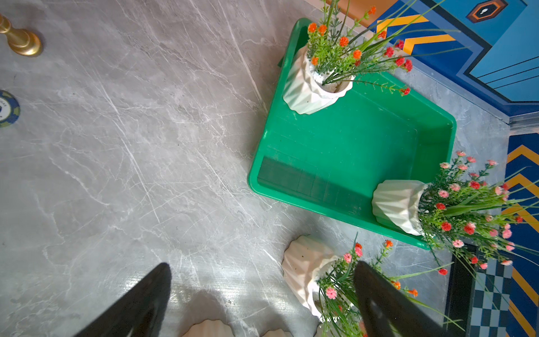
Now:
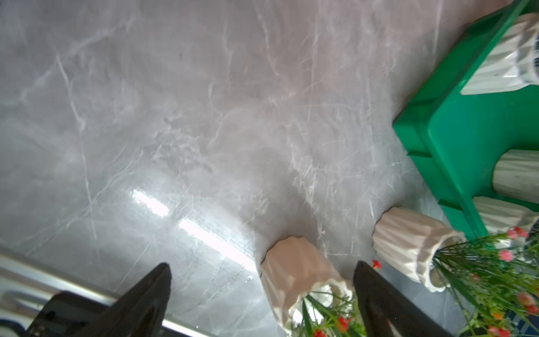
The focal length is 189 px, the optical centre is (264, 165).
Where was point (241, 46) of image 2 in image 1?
[60, 202]
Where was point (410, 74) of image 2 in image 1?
[245, 128]
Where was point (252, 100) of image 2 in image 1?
[92, 238]
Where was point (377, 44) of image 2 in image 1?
[197, 125]
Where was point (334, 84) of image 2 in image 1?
[170, 179]
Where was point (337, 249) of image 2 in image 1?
[251, 309]
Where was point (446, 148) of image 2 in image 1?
[320, 164]
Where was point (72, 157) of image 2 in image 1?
out of view
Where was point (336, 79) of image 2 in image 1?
[169, 174]
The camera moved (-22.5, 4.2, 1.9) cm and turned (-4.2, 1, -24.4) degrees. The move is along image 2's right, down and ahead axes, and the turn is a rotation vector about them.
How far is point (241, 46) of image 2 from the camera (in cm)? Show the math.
Match in image 1: (60, 202)
Lens distortion: small, but non-square pixels can throw off triangulation
Estimated depth ≈ 21.0 cm
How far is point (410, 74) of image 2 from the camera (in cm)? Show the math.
Match in image 1: (245, 128)
Lens distortion: small, but non-square pixels can throw off triangulation
Estimated depth ≈ 28.4 cm
